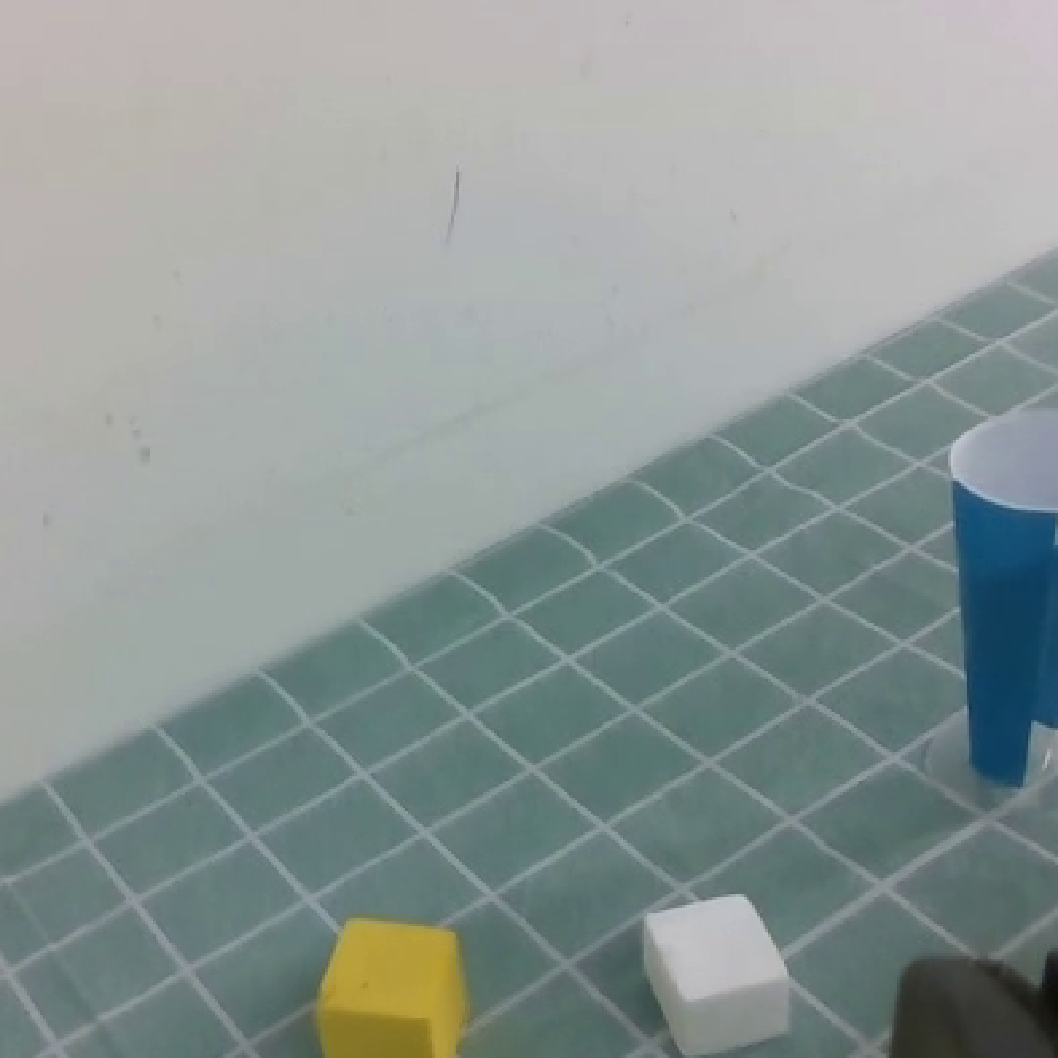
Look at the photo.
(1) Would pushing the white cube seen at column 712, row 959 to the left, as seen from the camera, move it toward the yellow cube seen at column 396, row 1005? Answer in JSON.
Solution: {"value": "yes"}
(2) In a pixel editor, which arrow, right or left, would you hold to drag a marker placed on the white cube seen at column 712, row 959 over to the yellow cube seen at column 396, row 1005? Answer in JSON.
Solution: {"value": "left"}
